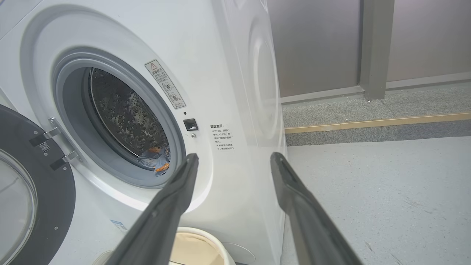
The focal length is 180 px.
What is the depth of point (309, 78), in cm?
111.4
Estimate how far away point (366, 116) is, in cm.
87.4
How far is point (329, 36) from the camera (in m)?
0.977
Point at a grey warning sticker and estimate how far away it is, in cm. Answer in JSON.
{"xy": [156, 70], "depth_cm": 28.7}
